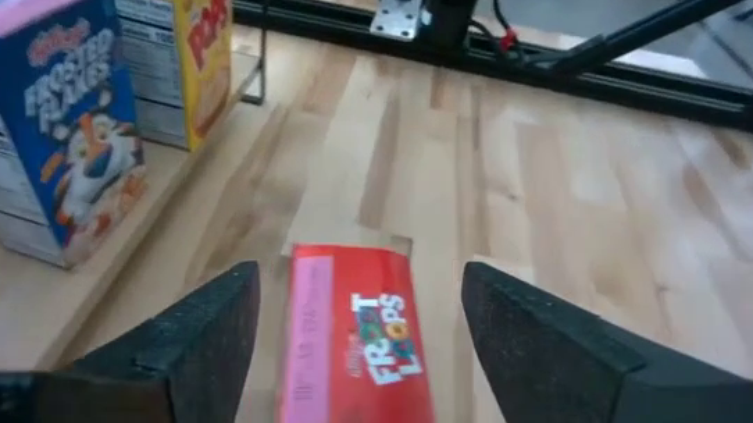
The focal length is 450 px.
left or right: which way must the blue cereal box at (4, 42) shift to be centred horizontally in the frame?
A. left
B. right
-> B
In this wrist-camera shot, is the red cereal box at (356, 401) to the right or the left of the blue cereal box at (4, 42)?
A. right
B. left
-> A
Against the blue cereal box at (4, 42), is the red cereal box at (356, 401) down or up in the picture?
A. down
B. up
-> A
